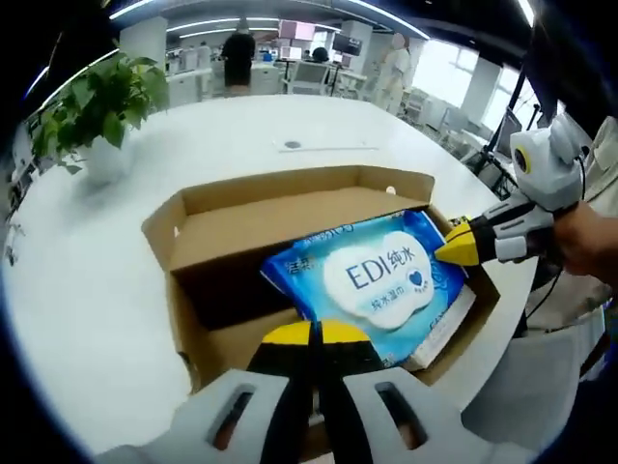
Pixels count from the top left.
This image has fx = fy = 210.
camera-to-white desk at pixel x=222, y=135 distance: 17.8 inches.
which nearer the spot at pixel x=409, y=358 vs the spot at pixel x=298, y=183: The spot at pixel x=409, y=358.
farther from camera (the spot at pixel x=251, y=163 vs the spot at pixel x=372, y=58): The spot at pixel x=372, y=58.
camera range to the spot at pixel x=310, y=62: 72.4 inches.
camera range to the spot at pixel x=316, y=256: 5.4 inches.
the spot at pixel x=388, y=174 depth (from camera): 11.7 inches.
